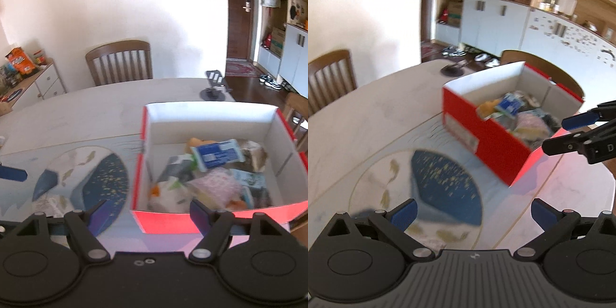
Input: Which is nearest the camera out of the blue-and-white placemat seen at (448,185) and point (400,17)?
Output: the blue-and-white placemat seen at (448,185)
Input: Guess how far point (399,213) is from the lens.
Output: approx. 10.7 cm
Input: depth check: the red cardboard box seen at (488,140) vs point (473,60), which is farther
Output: point (473,60)
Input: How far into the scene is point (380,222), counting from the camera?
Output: approx. 8.1 cm
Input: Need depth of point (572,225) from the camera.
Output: approx. 7.0 cm
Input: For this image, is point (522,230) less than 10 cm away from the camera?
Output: no
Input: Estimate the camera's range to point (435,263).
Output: approx. 5.4 cm
